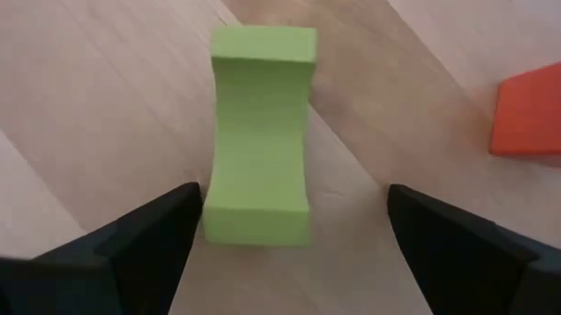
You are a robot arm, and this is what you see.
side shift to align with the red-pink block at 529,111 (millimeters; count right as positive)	77
